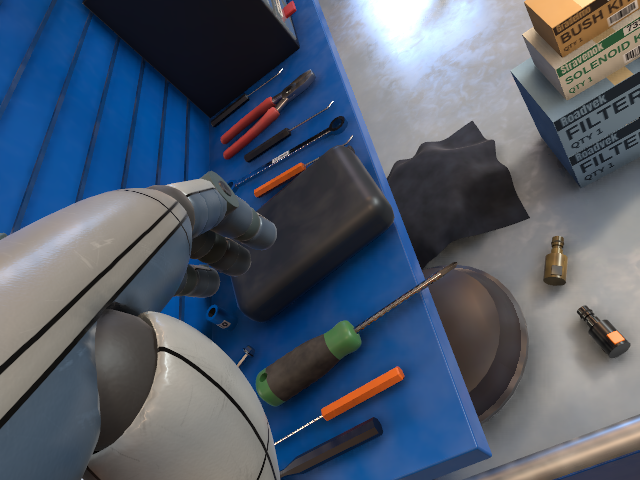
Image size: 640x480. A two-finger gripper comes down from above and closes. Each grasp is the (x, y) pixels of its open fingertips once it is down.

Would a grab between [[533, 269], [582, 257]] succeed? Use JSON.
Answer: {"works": true}

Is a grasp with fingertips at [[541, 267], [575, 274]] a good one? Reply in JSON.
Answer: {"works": true}

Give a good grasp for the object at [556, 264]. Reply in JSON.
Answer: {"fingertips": [[541, 262], [577, 261]]}

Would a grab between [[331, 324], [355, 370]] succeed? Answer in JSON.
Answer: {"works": true}

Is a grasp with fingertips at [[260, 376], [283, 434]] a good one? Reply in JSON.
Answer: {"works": false, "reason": "slips"}

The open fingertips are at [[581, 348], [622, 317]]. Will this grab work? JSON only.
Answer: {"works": true}

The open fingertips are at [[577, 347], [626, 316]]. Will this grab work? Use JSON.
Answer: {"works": true}

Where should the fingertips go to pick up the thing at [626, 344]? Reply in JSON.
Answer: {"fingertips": [[583, 342], [617, 319]]}

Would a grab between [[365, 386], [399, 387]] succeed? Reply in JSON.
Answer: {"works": false, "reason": "too_narrow"}

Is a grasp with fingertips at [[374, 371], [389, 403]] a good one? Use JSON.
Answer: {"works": true}

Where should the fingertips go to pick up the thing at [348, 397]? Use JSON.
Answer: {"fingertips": [[359, 383], [368, 409]]}

